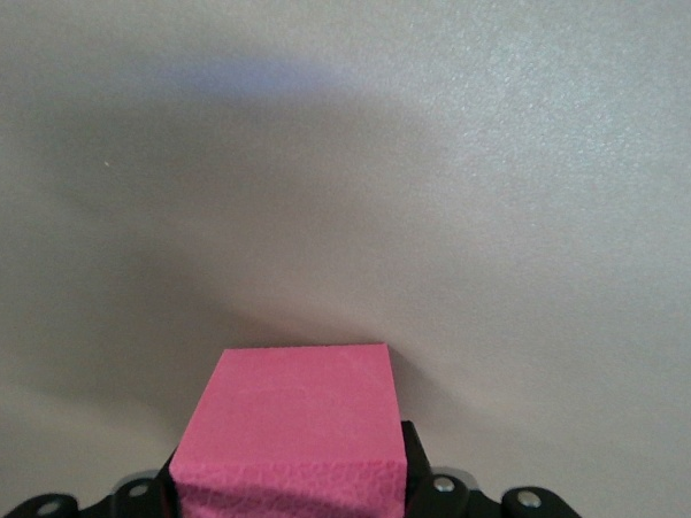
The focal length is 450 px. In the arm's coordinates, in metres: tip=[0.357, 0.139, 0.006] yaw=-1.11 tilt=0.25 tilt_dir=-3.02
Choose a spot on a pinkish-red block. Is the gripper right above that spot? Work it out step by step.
Pinkish-red block: pixel (290, 462)
Spot straight below the gripper: (308, 416)
Error right in the picture ≈ 0.003 m
Error up in the picture ≈ 0.031 m, after correcting for the viewing angle (in raw pixels, the point is below the landing spot)
Picture right, in the arm's axes = (cos(yaw), sin(yaw)) = (cos(-1.11), sin(-1.11)) = (0.445, -0.896)
Picture up, in the arm's axes = (-sin(yaw), cos(yaw)) = (0.896, 0.445)
Move = error right × picture right + error up × picture up = 0.003 × (0.445, -0.896) + 0.031 × (0.896, 0.445) = (0.029, 0.011) m
Target = tip + move = (0.357, 0.139) + (0.029, 0.011) = (0.386, 0.150) m
Length of the move = √(0.029² + 0.011²) = 0.031 m
Lined up (within 0.02 m)? 0.031 ≥ 0.02, so no
